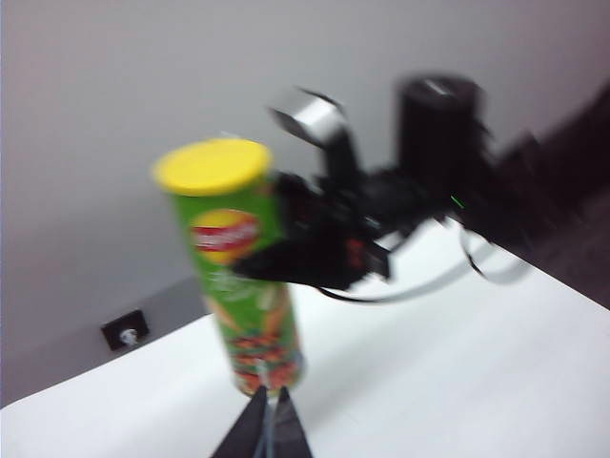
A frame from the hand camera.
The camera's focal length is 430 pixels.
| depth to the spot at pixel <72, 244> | 30.5 inches |
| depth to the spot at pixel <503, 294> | 24.0 inches |
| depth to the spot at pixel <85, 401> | 19.5 inches |
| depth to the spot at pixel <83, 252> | 31.3 inches |
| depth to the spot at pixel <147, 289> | 36.7 inches |
